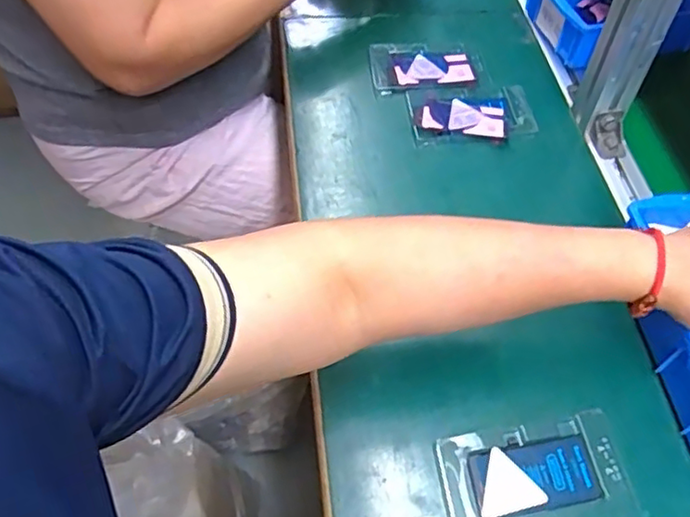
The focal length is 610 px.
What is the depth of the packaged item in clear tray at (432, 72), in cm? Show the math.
Opposite edges: (370, 70), (479, 61)
Real span ≈ 12.0 cm
Span in pixels = √((479 - 370)² + (70 - 61)²) = 109 px
Distance from the camera = focal length · real span / span in pixels = 610 · 12.0 / 109 = 67.2 cm
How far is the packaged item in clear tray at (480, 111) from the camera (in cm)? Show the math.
Opposite edges: (410, 120), (533, 114)
Real span ≈ 12.8 cm
Span in pixels = √((533 - 410)² + (120 - 114)²) = 123 px
Distance from the camera = focal length · real span / span in pixels = 610 · 12.8 / 123 = 63.5 cm
